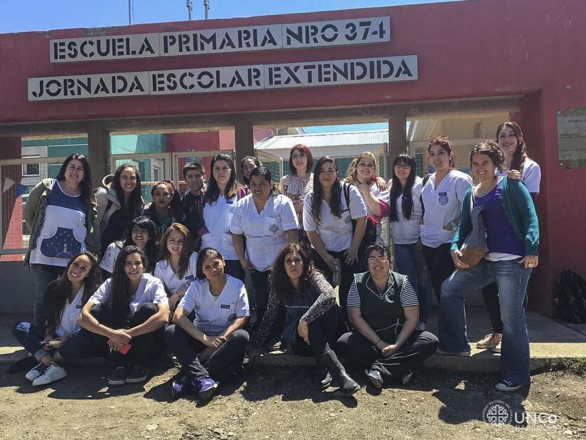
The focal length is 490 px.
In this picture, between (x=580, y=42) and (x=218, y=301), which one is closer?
(x=218, y=301)

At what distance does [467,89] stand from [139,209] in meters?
3.98

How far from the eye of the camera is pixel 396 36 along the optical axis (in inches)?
233

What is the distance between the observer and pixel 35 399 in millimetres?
3967

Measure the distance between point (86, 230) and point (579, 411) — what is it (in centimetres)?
454

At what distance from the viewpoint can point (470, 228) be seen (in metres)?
3.86

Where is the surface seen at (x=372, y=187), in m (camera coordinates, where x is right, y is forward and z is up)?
(0.78, 4.83, 0.32)

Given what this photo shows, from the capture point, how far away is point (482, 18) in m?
5.80

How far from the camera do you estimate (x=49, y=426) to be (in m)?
3.48

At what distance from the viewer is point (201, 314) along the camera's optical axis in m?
4.30

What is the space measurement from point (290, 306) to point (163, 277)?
1.30 m

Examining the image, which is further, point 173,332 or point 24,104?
point 24,104

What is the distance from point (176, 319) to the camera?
163 inches

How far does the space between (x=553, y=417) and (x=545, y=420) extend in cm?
10

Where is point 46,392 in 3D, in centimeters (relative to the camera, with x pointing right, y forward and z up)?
(-205, 411, -144)

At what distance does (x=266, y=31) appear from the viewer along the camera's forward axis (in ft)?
19.8

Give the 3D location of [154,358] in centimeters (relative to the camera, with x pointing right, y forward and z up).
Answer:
(-125, 444, -124)

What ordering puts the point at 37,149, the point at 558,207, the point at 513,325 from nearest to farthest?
the point at 513,325 → the point at 558,207 → the point at 37,149

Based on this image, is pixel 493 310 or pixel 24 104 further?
pixel 24 104

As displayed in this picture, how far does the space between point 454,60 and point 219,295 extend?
3914 millimetres

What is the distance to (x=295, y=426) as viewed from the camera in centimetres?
338

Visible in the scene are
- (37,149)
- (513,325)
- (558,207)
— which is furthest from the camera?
(37,149)

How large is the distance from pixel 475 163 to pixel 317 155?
13.6 meters
